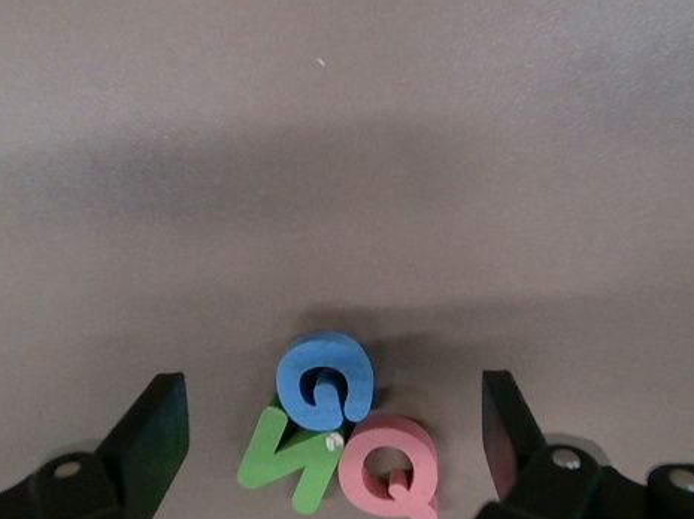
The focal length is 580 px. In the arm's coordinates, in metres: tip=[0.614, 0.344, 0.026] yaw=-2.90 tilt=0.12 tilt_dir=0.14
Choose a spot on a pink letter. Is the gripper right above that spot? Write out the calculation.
Pink letter: at (406, 495)
Going straight down, the gripper lands at: (346, 355)
Offset right in the picture ≈ 0.019 m
Offset up in the picture ≈ -0.048 m
Picture right, in the arm's axes = (cos(yaw), sin(yaw)) = (cos(-2.90), sin(-2.90)) = (-0.971, -0.239)
Picture up, in the arm's axes = (-sin(yaw), cos(yaw)) = (0.239, -0.971)
Move = offset right * picture right + offset up * picture up = 0.019 * (-0.971, -0.239) + (-0.048) * (0.239, -0.971) = (-0.030, 0.042) m
Target = tip + move = (0.614, 0.344) + (-0.030, 0.042) = (0.584, 0.386) m
Length of the move = sqrt((-0.030)^2 + 0.042^2) = 0.052 m
Lined up (within 0.02 m)? 0.052 >= 0.02, so no
